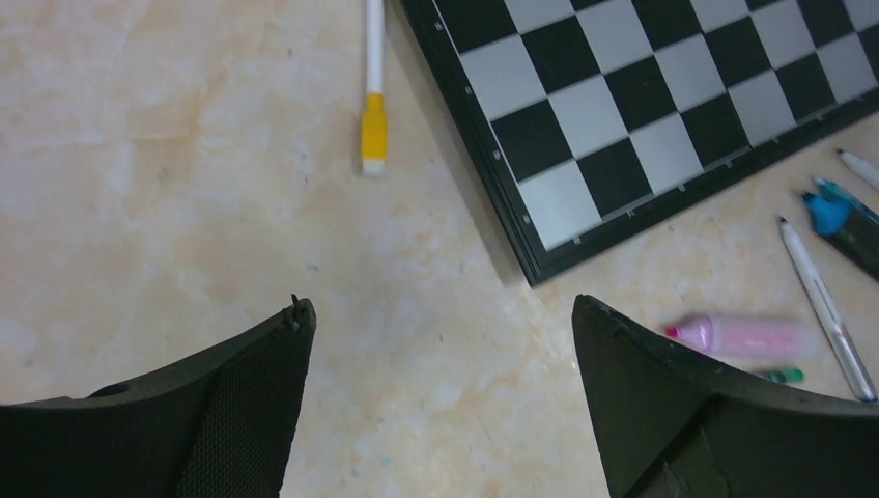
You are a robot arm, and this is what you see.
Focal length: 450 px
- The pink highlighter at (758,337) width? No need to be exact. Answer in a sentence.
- To grasp the pink highlighter at (758,337), the gripper must open about 2 centimeters.
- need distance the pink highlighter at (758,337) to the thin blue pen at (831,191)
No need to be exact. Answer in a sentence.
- Taking depth into account, the pink highlighter at (758,337) and the thin blue pen at (831,191) are 11 centimeters apart.
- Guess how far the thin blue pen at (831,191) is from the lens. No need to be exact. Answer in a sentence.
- From where the picture was taken, the thin blue pen at (831,191) is about 28 centimeters away.
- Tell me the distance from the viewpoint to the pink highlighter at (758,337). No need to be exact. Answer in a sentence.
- The camera is separated from the pink highlighter at (758,337) by 26 centimeters.
